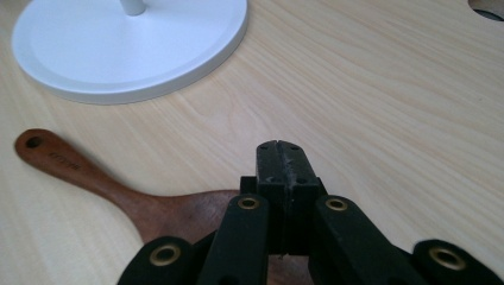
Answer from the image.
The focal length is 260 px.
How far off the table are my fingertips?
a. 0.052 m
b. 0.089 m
a
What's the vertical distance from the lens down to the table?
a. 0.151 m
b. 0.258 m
a
